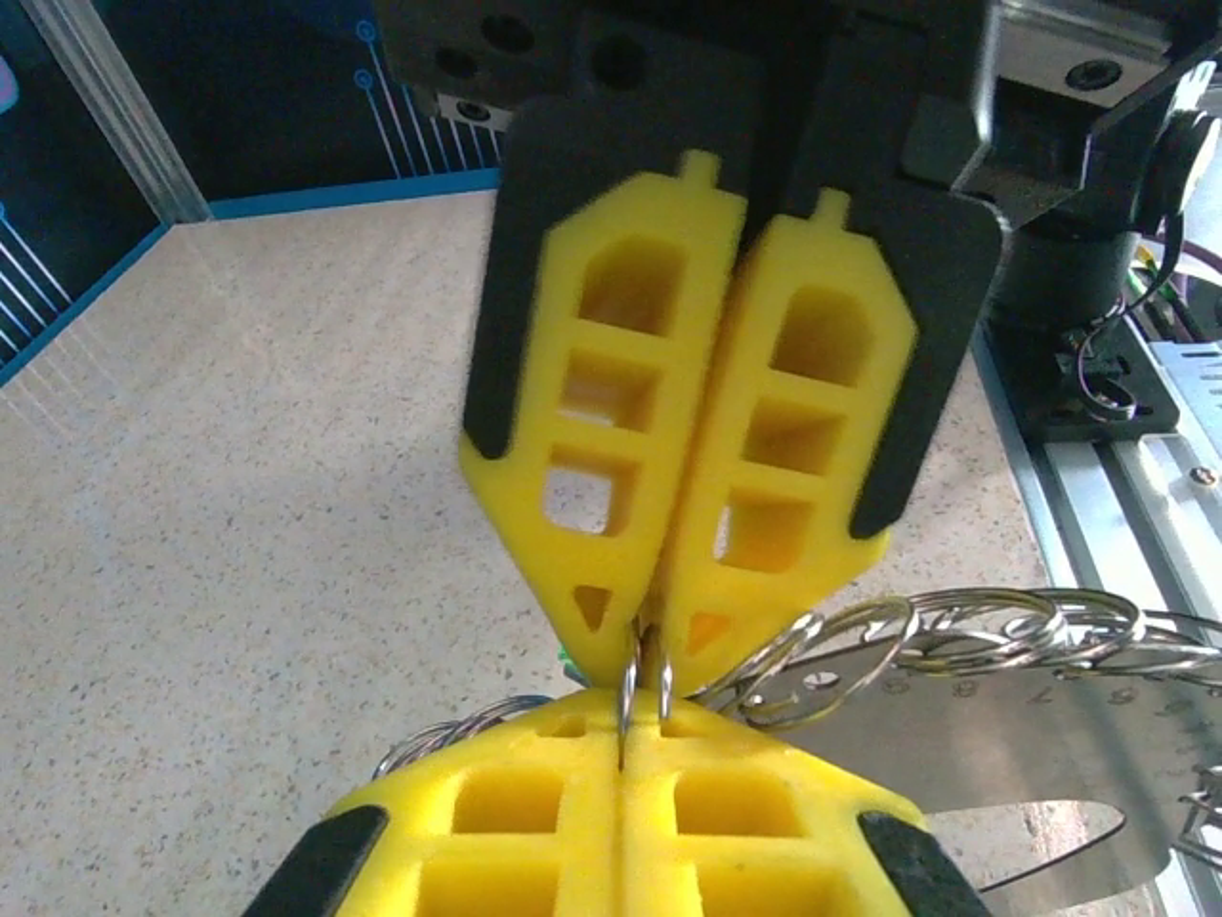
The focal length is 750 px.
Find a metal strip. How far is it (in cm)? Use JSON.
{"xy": [134, 132], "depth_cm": 73.0}
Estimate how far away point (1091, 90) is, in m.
0.10
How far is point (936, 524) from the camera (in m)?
0.34
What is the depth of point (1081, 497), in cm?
33.7
